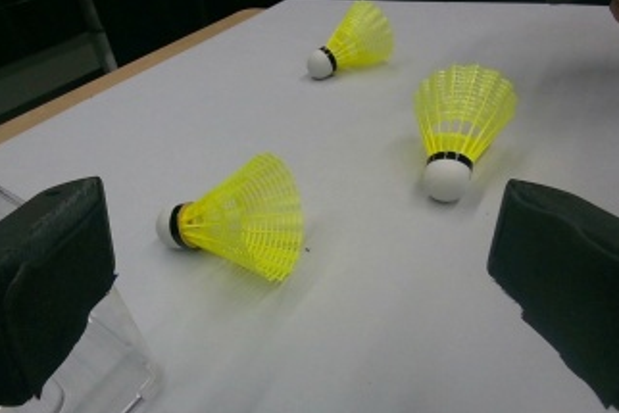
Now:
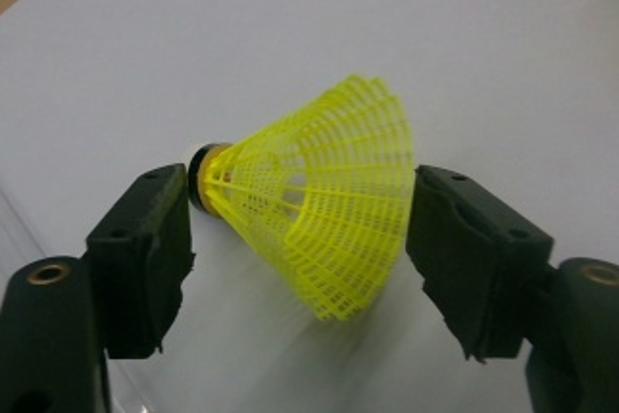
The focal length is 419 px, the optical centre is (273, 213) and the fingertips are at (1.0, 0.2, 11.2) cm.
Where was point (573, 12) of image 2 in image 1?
[376, 152]
